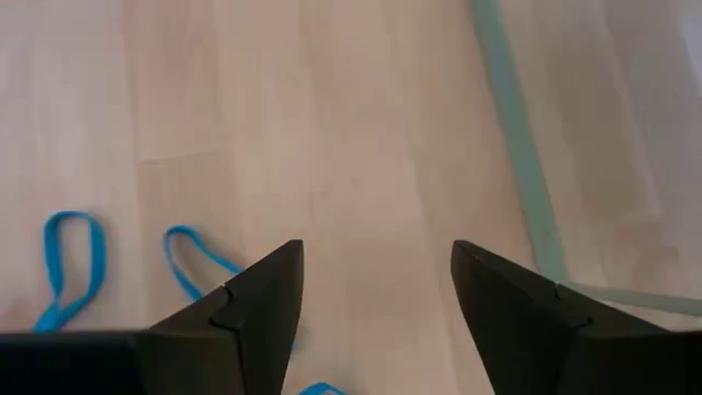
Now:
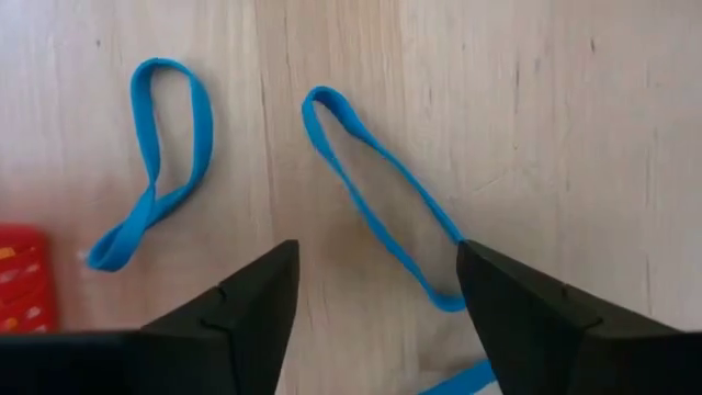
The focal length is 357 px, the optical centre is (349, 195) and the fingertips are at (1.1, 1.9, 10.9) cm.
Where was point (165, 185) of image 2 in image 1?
[66, 299]
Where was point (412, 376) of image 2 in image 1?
out of view
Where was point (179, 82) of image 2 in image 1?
[82, 226]
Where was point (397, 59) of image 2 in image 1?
[236, 209]
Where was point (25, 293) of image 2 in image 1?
out of view
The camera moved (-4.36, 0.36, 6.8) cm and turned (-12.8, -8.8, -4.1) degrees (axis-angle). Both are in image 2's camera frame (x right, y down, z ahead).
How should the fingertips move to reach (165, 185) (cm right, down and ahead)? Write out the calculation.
Match in image 1: (66, 299)
Lens distortion: small, but the shift is too small to rely on once the turn is undone
Depth by eye ≈ 11.7 cm
Right of the camera = (x - centre x) · depth / focal length = (165 - 349) · 11.7 / 357 = -6.0 cm
Down from the camera = (y - centre y) · depth / focal length = (185 - 195) · 11.7 / 357 = -0.3 cm
From the fingertips = (right, down, depth) - fingertips = (-6.0, -0.3, 11.7) - (1.1, 1.9, 10.9) = (-7.1, -2.2, 0.8) cm
Would closing now pinch that exact spot? no
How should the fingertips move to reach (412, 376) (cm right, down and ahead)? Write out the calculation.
Match in image 1: out of view, so can't triangulate
Depth by eye ≈ 11.7 cm
Right of the camera = (x - centre x) · depth / focal length = (412 - 349) · 11.7 / 357 = 2.1 cm
Down from the camera = (y - centre y) · depth / focal length = (376 - 195) · 11.7 / 357 = 5.9 cm
From the fingertips = (right, down, depth) - fingertips = (2.1, 5.9, 11.7) - (1.1, 1.9, 10.9) = (1.0, 4.0, 0.8) cm
Would closing now pinch that exact spot? no
